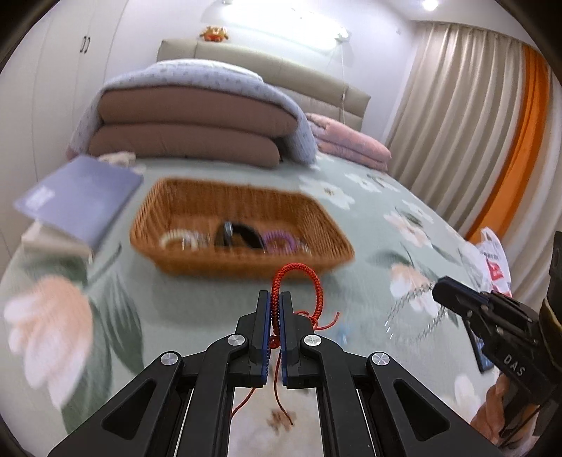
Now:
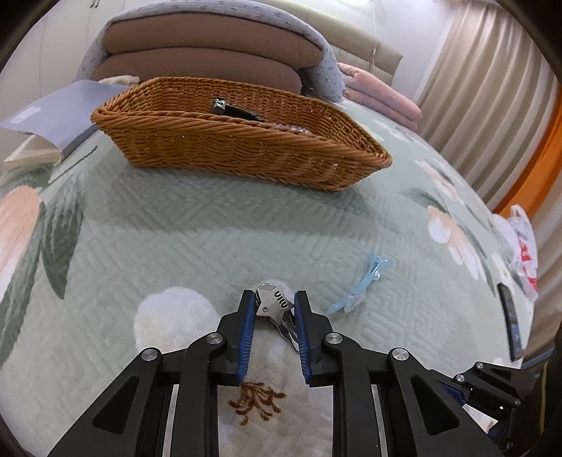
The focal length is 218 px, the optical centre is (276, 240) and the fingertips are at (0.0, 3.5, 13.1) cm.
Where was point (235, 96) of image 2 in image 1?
[230, 198]
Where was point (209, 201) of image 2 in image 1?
[230, 303]
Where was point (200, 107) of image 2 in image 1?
[203, 209]
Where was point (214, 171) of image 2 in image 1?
[226, 276]
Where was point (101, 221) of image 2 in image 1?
[155, 323]
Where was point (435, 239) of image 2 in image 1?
[395, 296]
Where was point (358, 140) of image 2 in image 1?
[329, 235]
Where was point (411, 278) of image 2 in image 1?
[372, 335]
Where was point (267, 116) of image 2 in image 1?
[257, 212]
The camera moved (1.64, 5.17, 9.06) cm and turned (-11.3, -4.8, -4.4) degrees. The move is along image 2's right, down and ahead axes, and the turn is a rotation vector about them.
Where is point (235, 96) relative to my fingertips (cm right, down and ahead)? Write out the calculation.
Match in image 1: (230, 198)
Lens distortion: too large to triangulate
Depth ≈ 24.9 cm
Right of the camera ≈ -5.7 cm
Down from the camera ≈ -19.9 cm
From the fingertips = (right, down, depth) - fingertips = (-5.7, -19.9, 24.9) - (0.0, 3.5, 13.1) = (-5.7, -23.4, 11.8) cm
Between the fingers? no
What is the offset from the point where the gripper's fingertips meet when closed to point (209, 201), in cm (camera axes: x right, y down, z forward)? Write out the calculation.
Match in image 1: (230, 303)
Lens distortion: too large to triangulate
Depth ≈ 16.5 cm
Right of the camera ≈ -5.4 cm
Down from the camera ≈ -3.1 cm
From the fingertips = (right, down, depth) - fingertips = (-5.4, -3.1, 16.5) - (0.0, 3.5, 13.1) = (-5.4, -6.6, 3.4) cm
Between the fingers? no
